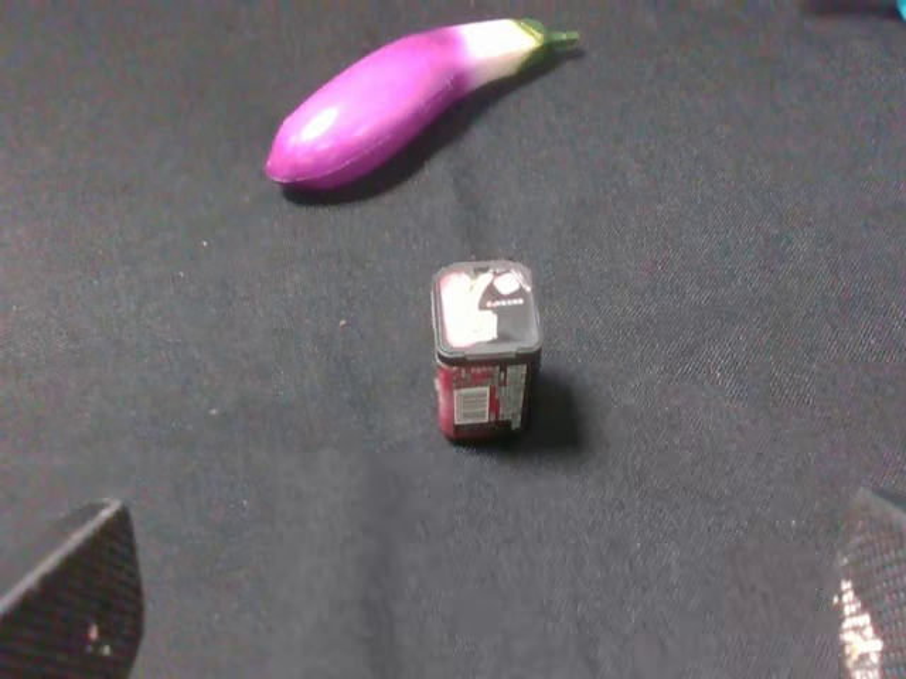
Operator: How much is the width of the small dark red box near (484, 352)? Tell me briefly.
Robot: Maybe 4.2 cm.
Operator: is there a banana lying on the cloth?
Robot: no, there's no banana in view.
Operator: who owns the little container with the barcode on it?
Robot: the photo can't tell me who owns it.
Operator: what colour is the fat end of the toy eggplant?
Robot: it's a bright purple.
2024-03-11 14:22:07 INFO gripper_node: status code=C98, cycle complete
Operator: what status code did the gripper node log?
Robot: the gripper node logged status code C98.
